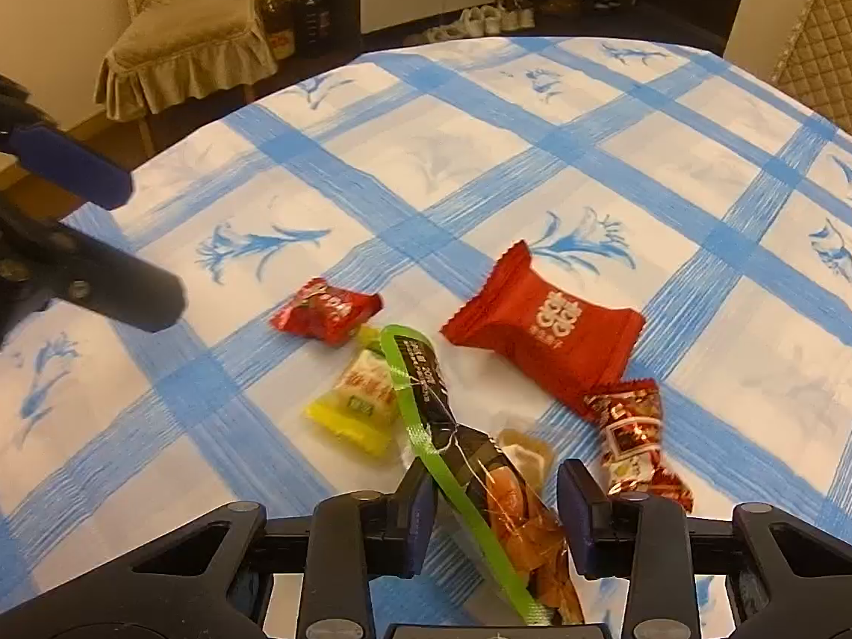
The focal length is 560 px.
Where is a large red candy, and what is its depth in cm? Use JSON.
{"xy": [571, 345], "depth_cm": 20.2}
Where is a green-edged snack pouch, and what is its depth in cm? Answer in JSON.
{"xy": [517, 534], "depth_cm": 12.7}
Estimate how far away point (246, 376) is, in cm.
20.3
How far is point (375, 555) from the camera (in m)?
0.087
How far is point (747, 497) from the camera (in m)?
0.192
